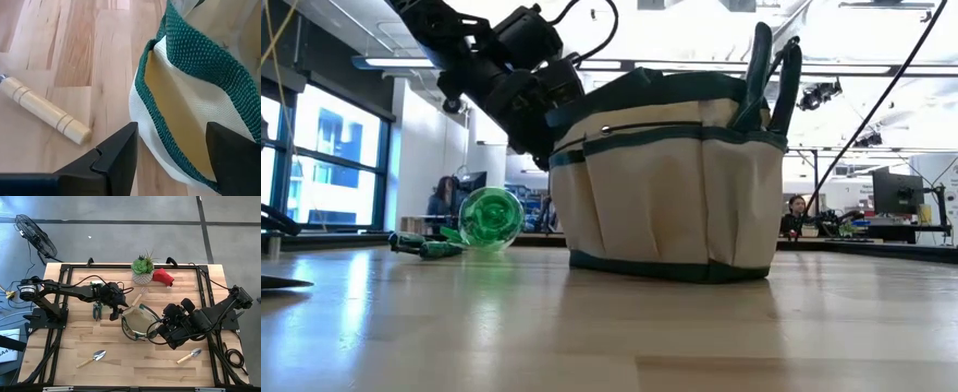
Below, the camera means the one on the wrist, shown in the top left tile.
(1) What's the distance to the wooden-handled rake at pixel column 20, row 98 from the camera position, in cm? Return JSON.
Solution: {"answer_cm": 20.2}
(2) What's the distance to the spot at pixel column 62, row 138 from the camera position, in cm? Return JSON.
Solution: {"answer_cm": 20.4}
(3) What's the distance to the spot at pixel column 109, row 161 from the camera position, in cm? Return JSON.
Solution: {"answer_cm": 6.7}
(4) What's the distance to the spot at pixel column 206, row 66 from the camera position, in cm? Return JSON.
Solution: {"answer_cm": 9.0}
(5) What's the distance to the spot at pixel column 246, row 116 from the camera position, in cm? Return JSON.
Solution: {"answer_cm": 8.1}
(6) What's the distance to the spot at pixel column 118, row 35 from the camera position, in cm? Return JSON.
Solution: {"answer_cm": 26.6}
